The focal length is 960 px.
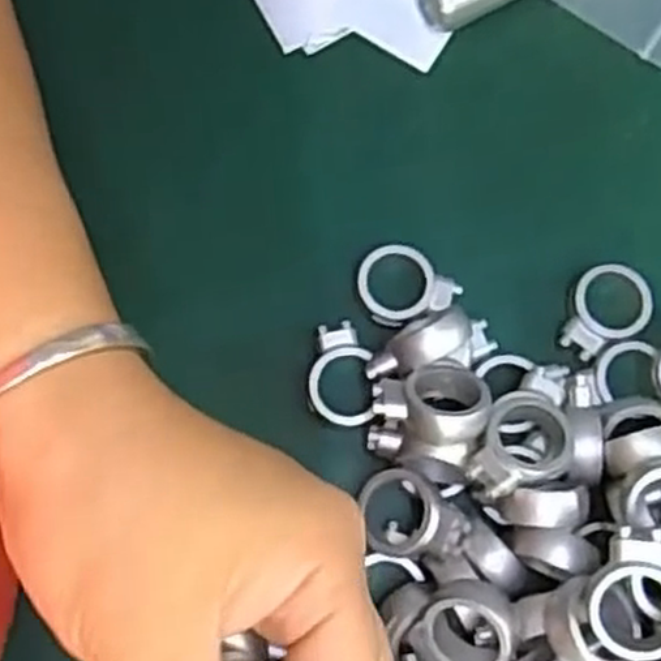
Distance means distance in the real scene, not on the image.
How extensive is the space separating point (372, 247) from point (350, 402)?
0.053 m

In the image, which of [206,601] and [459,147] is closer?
[206,601]

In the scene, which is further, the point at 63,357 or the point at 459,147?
the point at 459,147

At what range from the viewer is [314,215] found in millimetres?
328

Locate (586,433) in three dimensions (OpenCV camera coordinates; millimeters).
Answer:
(78, 32, 292)

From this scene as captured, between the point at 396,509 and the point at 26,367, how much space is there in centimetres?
13.5

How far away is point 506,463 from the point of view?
0.900 feet

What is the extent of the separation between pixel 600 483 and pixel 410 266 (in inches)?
3.58

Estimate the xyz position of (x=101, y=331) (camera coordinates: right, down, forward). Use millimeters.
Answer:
(-53, 0, 225)

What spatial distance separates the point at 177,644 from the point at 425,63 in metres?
0.226

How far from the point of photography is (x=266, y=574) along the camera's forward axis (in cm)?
20.6

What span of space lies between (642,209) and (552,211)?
0.032 metres

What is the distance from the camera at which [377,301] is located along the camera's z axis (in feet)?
1.023

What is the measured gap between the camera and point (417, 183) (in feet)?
1.092

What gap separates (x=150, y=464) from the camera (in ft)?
0.680

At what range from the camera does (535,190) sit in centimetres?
33.2

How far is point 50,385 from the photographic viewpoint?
0.214 metres

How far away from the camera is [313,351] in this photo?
30.9 centimetres

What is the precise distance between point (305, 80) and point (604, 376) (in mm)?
146

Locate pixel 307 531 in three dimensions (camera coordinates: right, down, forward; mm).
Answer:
(-5, 44, 209)
